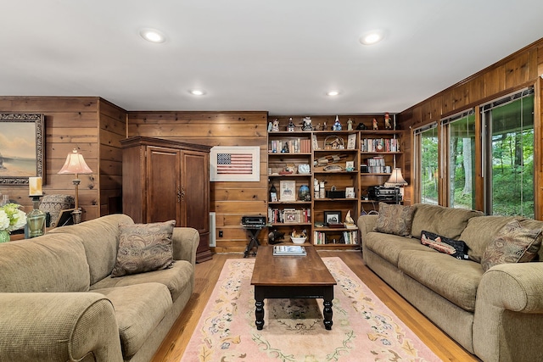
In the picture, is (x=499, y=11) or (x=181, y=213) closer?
(x=499, y=11)

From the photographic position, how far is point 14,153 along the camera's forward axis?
3.50 m

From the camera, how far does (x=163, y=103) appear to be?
12.8 feet

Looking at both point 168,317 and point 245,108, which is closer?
point 168,317

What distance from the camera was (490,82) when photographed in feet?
9.04

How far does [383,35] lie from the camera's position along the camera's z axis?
209 centimetres

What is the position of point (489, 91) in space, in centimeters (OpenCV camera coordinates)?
(232, -95, 278)

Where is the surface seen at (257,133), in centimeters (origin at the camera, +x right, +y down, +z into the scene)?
(-24, -80, 438)

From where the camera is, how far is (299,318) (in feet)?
7.36

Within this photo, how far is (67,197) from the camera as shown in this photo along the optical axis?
131 inches

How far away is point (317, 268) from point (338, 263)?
5.12 feet

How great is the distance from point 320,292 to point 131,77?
2962 mm

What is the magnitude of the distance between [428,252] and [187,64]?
3.01 m

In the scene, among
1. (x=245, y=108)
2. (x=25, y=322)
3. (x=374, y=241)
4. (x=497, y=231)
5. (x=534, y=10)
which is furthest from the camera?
(x=245, y=108)

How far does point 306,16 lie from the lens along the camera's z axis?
6.12ft

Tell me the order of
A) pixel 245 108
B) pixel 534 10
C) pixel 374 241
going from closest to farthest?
pixel 534 10 < pixel 374 241 < pixel 245 108

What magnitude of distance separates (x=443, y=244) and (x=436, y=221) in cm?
46

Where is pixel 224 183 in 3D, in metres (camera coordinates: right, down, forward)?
(-0.79, 0.04, 4.40)

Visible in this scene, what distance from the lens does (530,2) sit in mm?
1736

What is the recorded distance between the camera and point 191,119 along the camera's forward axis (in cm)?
435

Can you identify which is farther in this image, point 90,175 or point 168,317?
point 90,175

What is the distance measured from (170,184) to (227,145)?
3.84ft

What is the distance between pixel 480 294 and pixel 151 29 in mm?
2987
